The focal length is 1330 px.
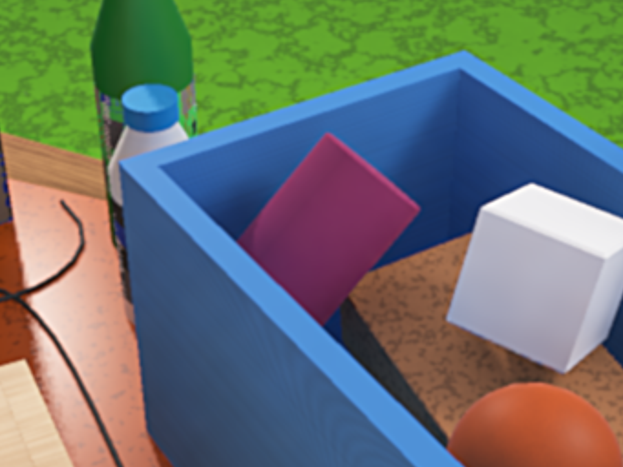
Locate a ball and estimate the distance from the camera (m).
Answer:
(543, 460), 0.473 m

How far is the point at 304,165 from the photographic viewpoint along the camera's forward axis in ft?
1.970

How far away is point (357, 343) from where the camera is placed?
2.088 feet

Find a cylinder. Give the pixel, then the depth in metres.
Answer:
(327,227), 0.584 metres

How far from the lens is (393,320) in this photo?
2.006 feet

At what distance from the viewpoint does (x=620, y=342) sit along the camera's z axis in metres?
0.639

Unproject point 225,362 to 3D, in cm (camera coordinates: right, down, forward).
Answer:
(-3.7, 5.6, 57.1)

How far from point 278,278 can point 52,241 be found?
30.4 cm

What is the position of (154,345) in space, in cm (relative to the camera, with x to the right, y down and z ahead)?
(-7.7, 5.5, 64.8)

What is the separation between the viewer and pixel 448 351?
595 mm

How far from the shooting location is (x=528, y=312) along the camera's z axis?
0.554 meters

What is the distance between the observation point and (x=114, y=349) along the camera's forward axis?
0.761m

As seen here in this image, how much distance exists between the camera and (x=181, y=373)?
626 mm
